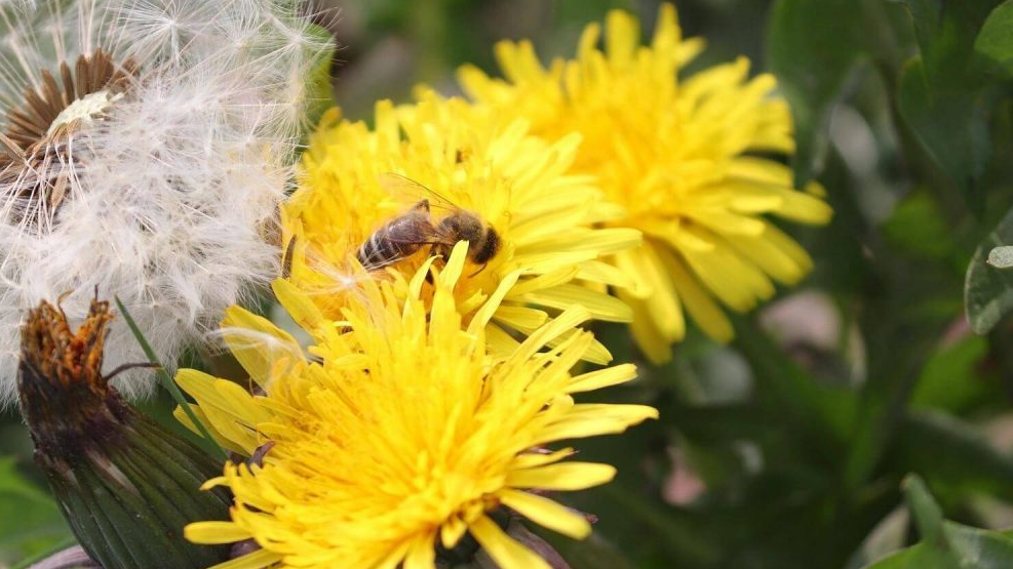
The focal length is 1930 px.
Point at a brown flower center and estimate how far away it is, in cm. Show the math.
Position in the image: (56, 128)
Opposite edges: (13, 211), (107, 52)
Size in the image = √((107 - 13)² + (211 - 52)²) = 185 px
Real size ≈ 1.5 cm
Depth = focal length · real size / size in the image = 1930 · 1.5 / 185 = 15.6 cm
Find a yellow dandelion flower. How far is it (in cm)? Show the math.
Position in the image: (669, 168)
Opposite edges: (529, 42), (773, 289)
Size in the image = √((773 - 529)² + (289 - 42)²) = 347 px
Real size ≈ 3.1 cm
Depth = focal length · real size / size in the image = 1930 · 3.1 / 347 = 17.2 cm
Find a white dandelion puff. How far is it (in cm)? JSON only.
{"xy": [72, 146], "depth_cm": 15.6}
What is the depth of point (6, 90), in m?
0.17
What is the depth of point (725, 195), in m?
0.17
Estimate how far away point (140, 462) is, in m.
0.14
